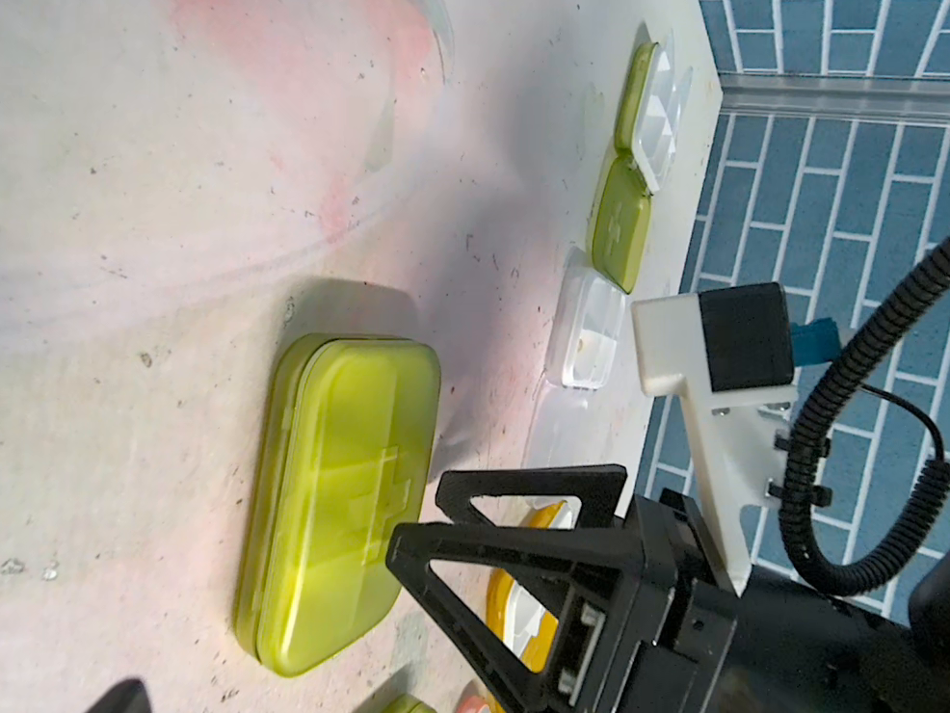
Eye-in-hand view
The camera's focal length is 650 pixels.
Question: In the direction the fingers point, how far is the green lid at <349, 437> ahead of the jaws? Answer in a sentence.
Answer: I'd say 3.9 inches.

Question: Is the green lid at <349, 437> left or right of the robot hand? Tell me briefly.
Answer: From what I can see, left.

